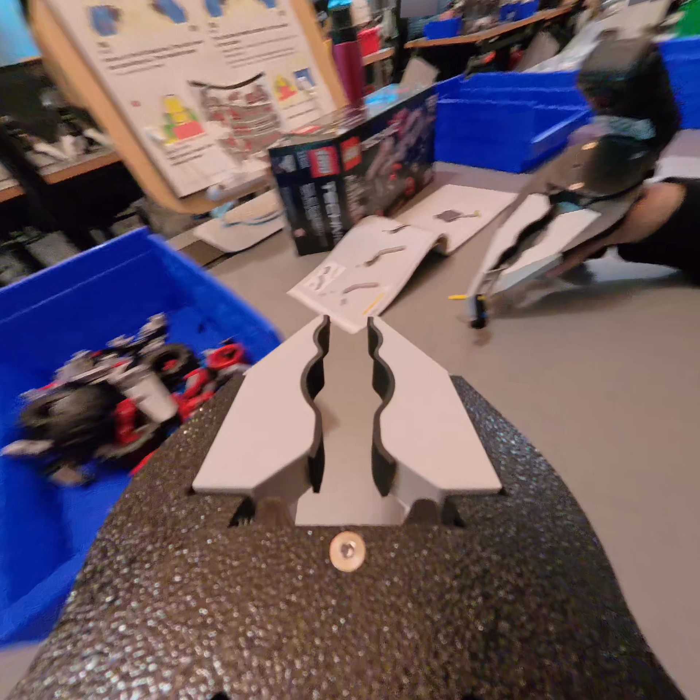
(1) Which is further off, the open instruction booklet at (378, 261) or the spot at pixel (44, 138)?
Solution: spot at pixel (44, 138)
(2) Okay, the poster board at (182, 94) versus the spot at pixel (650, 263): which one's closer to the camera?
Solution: spot at pixel (650, 263)
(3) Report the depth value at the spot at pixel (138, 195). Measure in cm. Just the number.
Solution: 159.8
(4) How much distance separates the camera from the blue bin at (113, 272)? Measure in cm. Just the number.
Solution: 33.9
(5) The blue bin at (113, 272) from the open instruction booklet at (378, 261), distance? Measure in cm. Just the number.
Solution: 31.1
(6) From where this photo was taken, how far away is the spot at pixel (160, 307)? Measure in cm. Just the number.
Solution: 38.5
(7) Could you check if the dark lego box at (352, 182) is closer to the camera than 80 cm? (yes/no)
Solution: yes
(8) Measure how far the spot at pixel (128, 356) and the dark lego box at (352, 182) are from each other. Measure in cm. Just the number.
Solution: 34.7
